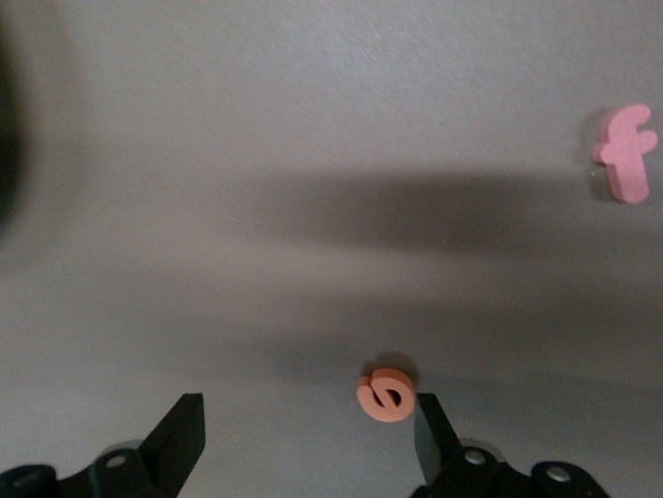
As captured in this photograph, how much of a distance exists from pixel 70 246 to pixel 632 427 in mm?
274

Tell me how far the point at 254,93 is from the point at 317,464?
185mm

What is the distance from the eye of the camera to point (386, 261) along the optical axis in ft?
0.561

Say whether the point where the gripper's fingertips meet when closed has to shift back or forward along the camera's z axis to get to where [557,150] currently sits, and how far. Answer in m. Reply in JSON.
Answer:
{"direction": "back", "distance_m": 0.018}

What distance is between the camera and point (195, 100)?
0.540 feet

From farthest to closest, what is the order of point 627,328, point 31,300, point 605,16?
point 31,300 → point 627,328 → point 605,16

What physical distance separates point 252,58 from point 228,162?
42 millimetres

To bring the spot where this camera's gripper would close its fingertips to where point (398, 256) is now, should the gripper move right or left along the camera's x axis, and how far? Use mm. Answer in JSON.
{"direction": "right", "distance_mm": 37}

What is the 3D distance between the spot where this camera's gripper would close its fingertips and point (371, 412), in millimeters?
40

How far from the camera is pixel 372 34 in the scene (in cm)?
14.5

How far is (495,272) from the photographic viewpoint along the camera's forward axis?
16.4 centimetres

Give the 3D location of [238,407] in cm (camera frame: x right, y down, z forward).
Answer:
(-5.0, 8.1, 21.1)

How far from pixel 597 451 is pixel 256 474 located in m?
0.172

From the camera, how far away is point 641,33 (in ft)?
0.428

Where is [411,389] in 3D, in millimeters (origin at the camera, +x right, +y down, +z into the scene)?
(35, 62, 184)

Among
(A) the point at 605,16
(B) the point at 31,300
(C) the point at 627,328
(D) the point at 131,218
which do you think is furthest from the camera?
(B) the point at 31,300

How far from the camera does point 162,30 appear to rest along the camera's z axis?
0.158 metres

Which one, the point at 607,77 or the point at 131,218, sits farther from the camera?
the point at 131,218

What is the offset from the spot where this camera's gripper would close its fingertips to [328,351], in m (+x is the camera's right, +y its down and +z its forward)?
(0.008, -0.016, 0.026)

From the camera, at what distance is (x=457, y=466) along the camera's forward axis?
0.104 m

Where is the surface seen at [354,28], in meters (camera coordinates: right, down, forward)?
(0.007, -0.082, 0.146)

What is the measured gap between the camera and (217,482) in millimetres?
232

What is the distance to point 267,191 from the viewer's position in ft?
0.561

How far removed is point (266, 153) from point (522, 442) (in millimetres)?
175

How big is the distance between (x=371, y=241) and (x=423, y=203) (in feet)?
0.086

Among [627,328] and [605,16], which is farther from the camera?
[627,328]

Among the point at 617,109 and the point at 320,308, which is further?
the point at 320,308
